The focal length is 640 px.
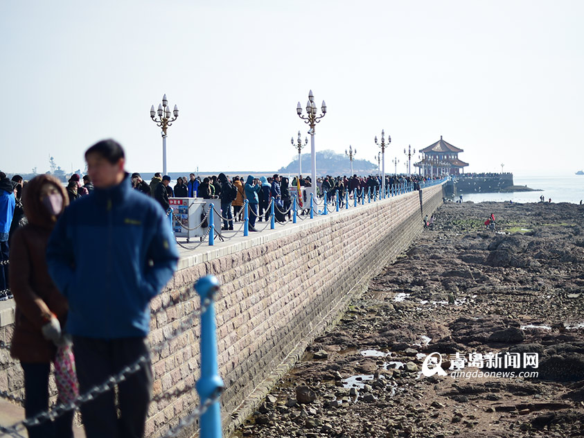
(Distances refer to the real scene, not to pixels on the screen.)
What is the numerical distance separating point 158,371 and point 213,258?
2.29 m

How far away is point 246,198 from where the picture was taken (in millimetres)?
19048

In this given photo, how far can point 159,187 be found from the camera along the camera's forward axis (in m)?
13.8

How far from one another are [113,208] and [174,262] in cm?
44

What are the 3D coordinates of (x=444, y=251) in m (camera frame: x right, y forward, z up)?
(7.98, 33.50, -1.69)

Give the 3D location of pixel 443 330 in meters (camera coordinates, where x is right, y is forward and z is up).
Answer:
(3.89, 16.48, -2.88)

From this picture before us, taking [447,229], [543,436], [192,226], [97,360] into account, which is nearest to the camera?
[97,360]

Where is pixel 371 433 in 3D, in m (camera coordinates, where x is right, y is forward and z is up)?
(1.23, 9.83, -3.30)

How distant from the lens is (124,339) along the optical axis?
3.38m

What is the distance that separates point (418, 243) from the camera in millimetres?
40438

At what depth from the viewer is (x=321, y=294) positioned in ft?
56.9

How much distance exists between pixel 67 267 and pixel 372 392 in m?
9.23

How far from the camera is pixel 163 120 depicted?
21.4 m

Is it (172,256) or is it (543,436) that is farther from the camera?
(543,436)

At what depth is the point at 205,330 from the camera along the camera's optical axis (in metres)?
3.49

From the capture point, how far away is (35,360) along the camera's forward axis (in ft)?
12.0

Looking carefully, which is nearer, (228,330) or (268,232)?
(228,330)

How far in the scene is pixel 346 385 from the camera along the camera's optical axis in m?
12.3

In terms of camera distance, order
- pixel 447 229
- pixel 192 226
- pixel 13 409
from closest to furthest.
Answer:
1. pixel 13 409
2. pixel 192 226
3. pixel 447 229

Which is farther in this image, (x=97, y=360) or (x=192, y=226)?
(x=192, y=226)

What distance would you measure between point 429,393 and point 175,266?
9236mm

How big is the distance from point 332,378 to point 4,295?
6.92 metres

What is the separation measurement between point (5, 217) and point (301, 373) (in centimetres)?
682
